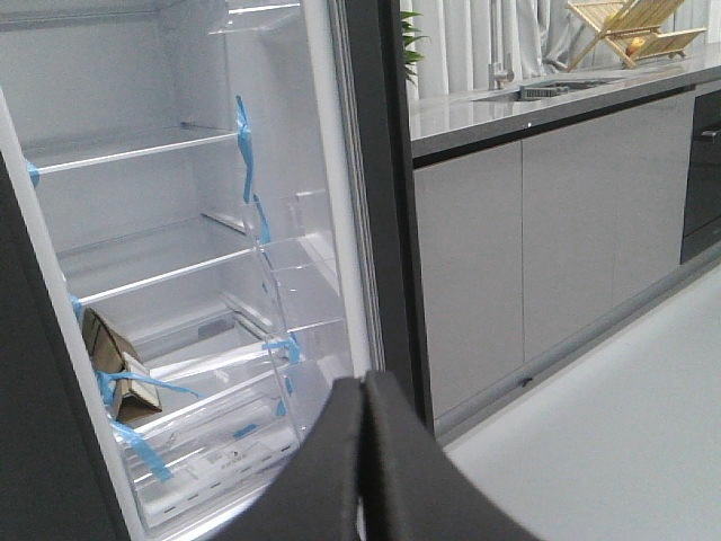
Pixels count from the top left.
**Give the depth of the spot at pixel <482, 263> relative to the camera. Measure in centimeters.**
Maybe 140.4 cm.

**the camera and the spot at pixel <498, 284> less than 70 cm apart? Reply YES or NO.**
NO

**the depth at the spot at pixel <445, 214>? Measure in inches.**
51.2 in.

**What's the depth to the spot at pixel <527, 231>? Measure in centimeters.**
Roughly 147.4 cm.

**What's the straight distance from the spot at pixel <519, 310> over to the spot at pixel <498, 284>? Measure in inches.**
roughly 5.1 in

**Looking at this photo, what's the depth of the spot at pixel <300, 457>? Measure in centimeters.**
It's roughly 8.2 cm from the lens.

